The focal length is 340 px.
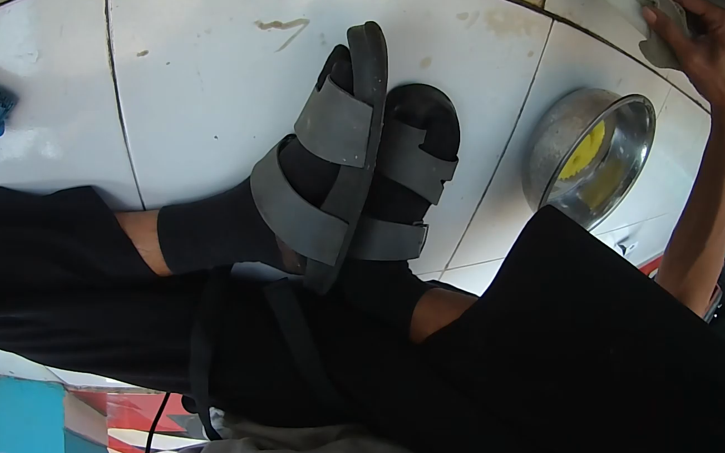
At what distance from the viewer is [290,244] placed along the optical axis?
274 millimetres

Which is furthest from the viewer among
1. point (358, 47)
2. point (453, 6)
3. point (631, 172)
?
point (631, 172)

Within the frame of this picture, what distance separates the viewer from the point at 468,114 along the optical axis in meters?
0.326

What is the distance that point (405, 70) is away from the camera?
0.271 m

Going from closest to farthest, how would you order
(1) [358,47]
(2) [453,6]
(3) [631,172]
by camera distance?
(1) [358,47] < (2) [453,6] < (3) [631,172]

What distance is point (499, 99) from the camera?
325 mm

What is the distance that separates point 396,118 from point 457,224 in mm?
235

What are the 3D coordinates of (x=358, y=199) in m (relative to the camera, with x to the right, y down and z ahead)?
(-0.003, -0.019, 0.237)

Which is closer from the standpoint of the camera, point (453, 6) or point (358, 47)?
point (358, 47)

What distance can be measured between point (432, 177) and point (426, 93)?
7.5cm

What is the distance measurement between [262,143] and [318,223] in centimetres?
9.1

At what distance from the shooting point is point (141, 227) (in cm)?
25.9

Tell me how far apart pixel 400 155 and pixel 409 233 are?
3.19 inches

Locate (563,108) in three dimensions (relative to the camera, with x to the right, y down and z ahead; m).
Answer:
(0.222, -0.126, 0.313)

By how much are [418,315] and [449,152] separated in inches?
6.28

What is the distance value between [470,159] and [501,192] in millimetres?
85

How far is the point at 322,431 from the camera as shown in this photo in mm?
270

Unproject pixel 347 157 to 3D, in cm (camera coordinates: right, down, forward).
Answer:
(-0.9, -4.2, 21.0)

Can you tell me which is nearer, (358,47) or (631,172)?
(358,47)

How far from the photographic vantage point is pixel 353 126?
19.5 cm

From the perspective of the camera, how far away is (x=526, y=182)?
37.8 centimetres

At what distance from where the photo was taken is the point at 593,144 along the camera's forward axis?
0.360 metres
